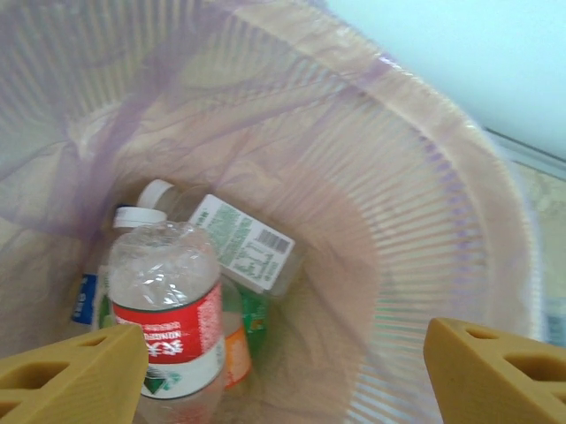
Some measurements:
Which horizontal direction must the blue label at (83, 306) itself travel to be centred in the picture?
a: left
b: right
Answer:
b: right
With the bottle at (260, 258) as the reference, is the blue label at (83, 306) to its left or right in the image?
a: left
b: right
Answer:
a: left
